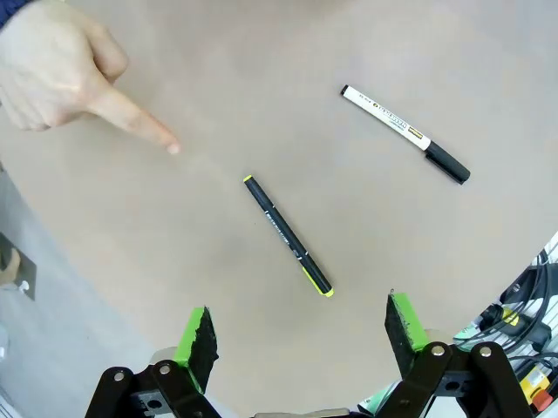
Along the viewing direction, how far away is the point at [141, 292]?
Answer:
About 31.6 cm
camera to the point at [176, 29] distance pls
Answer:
About 25.3 cm
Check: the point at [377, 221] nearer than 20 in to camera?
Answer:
Yes
